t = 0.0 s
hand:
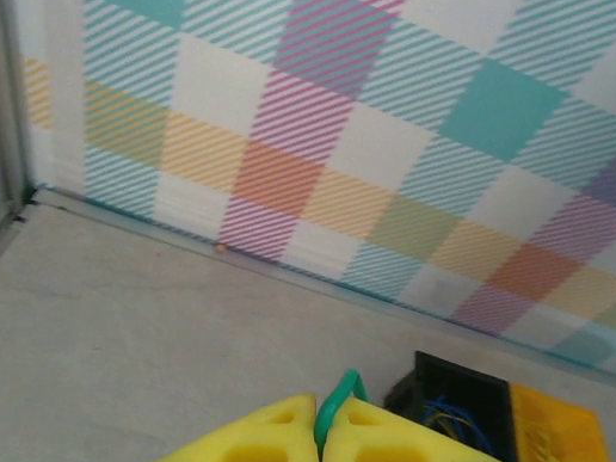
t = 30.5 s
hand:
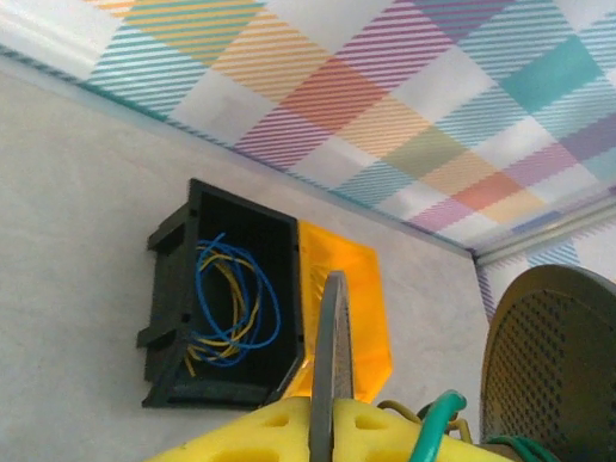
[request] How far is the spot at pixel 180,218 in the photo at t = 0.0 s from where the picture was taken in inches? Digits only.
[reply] 23.9
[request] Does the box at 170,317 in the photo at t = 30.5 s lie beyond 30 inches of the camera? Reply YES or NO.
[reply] NO
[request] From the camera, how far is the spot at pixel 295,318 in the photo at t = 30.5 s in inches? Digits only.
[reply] 16.5
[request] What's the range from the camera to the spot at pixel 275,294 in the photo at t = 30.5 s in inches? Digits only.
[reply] 17.6
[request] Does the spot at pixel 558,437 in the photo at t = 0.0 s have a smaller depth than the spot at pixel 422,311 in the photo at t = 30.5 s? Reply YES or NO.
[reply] YES
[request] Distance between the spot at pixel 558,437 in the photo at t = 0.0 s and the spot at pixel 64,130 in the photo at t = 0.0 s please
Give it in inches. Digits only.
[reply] 27.1
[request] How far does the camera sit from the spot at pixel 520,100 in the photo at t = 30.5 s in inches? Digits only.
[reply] 21.9
